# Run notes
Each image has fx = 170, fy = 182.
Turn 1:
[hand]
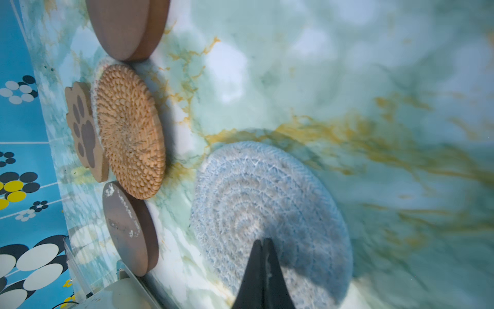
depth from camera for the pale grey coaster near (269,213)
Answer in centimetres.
9.0 cm

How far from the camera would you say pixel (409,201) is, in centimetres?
6.4 cm

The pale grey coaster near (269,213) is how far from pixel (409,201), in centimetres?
5.8 cm

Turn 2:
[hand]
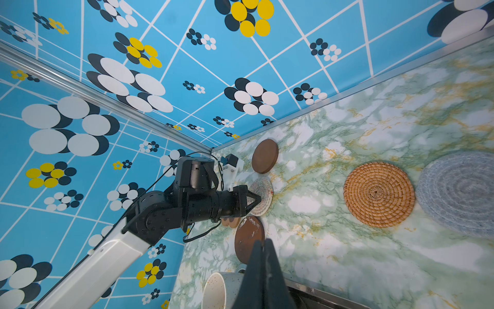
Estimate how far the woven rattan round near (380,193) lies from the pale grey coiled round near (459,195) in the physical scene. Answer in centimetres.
9.2 cm

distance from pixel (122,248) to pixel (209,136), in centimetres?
59.7 cm

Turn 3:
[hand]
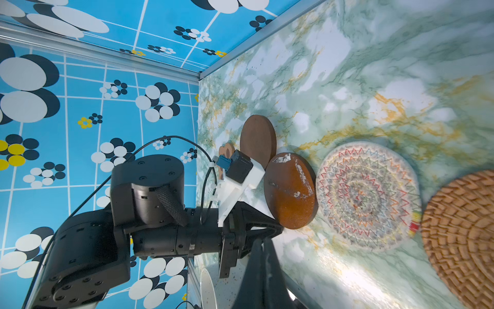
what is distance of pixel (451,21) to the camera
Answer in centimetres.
13.5 cm

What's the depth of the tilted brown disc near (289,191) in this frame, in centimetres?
25.7 cm

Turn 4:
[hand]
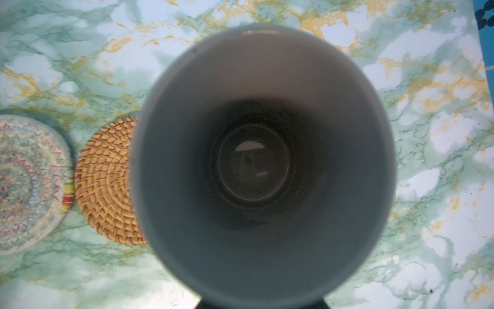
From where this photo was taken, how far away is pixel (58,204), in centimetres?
14.4 cm

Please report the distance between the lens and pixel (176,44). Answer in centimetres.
16.8 cm

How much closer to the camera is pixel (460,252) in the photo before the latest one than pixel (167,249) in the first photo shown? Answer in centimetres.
4.8 cm

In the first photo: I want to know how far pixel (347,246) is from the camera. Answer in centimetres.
7.5 cm

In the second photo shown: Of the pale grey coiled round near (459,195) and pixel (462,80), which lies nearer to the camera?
the pale grey coiled round near (459,195)

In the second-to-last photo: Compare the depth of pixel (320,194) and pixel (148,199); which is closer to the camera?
pixel (148,199)

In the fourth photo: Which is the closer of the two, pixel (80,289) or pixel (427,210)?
pixel (80,289)

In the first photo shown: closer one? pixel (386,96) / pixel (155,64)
pixel (386,96)

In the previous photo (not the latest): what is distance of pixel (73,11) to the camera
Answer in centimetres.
37.4 cm

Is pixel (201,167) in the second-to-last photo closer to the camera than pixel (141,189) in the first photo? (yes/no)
no

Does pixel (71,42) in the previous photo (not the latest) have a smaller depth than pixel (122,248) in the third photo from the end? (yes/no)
no

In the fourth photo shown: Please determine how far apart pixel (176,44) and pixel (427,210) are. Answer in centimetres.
30.7 cm

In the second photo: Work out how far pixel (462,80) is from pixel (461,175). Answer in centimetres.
15.7 cm

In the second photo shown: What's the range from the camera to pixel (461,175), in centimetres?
23.6 cm

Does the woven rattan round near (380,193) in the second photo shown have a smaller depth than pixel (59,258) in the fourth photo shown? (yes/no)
no

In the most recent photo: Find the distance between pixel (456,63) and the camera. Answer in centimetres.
20.0 cm

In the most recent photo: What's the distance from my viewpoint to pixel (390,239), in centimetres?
18.0 cm

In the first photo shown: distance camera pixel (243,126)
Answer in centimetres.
9.8 cm

